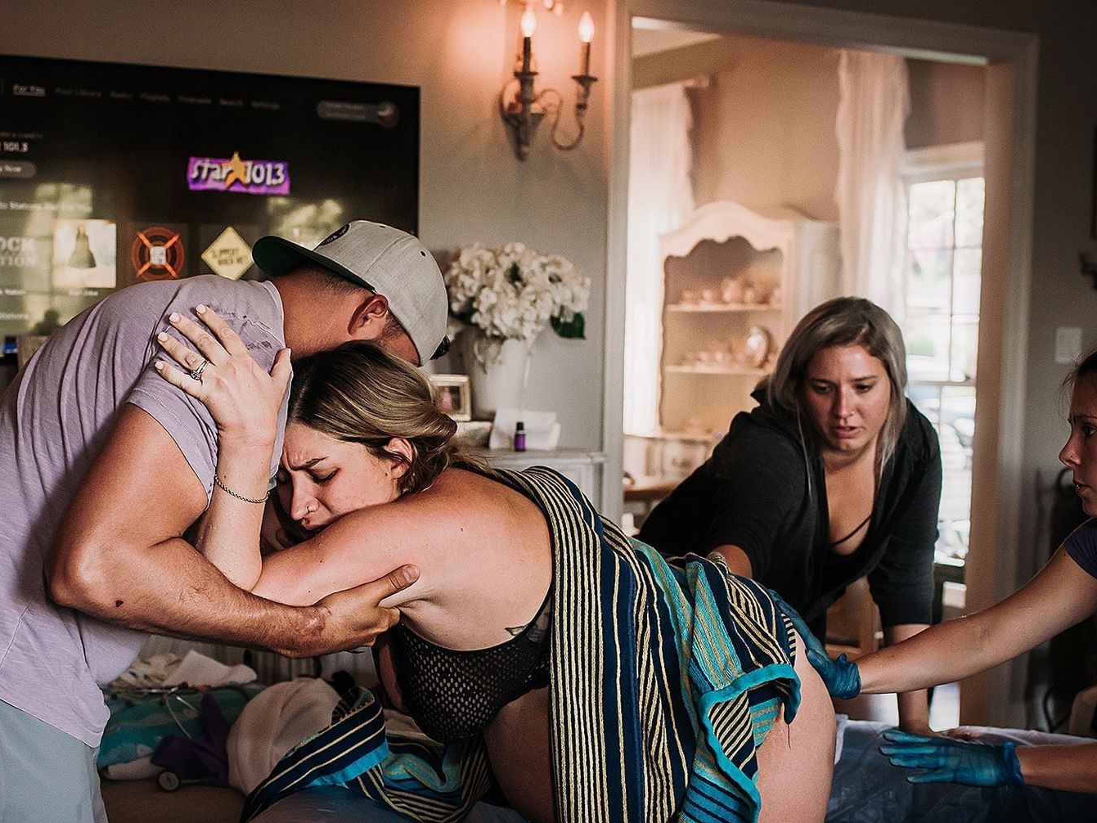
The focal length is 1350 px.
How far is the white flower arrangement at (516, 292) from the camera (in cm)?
368.6
